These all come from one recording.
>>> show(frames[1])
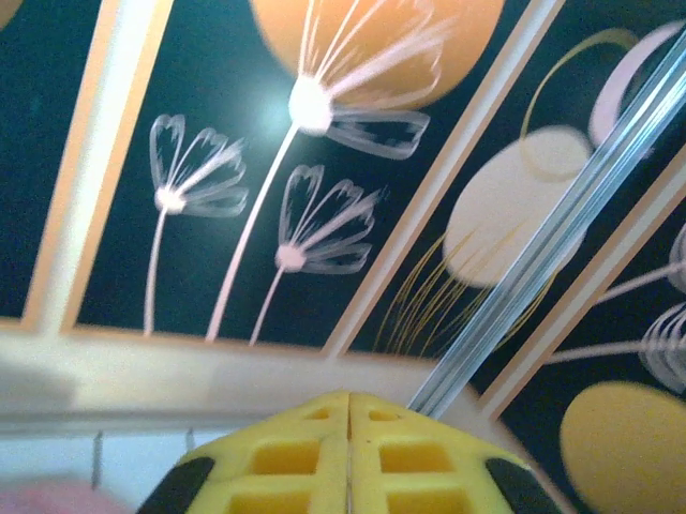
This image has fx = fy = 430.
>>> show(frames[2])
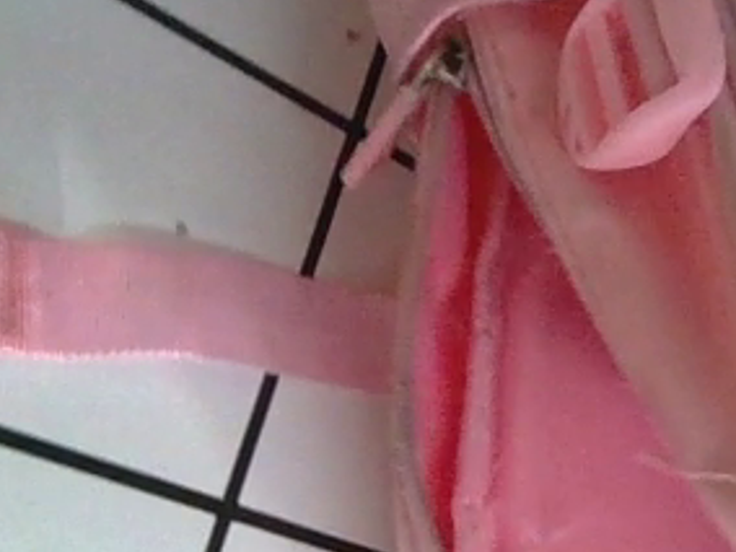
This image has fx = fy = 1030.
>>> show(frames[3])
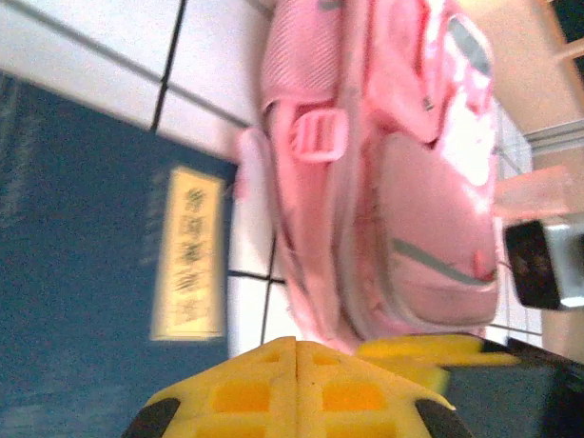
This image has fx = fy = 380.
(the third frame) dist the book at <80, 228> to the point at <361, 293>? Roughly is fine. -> 173 mm
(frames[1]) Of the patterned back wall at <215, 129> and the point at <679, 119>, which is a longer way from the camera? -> The point at <679, 119>
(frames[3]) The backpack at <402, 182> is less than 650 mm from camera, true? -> Yes
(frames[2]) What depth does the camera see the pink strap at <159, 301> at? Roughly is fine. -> 235 mm
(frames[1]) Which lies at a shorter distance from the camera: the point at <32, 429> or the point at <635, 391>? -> The point at <32, 429>
